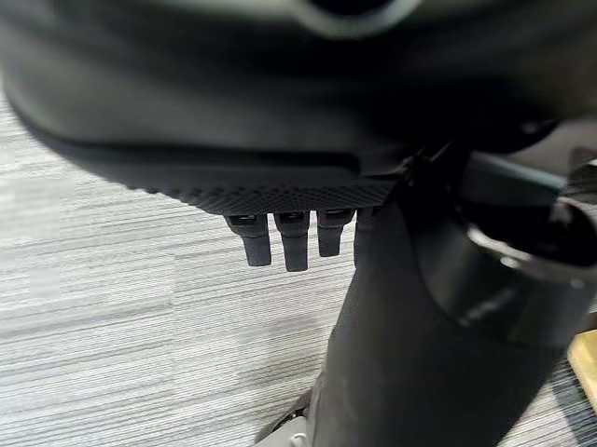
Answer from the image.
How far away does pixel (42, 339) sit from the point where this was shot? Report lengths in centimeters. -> Around 53.7 cm.
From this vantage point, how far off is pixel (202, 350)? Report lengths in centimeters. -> It's roughly 55.5 cm from the lens.
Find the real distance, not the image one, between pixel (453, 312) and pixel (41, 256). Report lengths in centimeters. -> I'd say 80.1 cm.
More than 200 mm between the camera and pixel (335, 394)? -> no
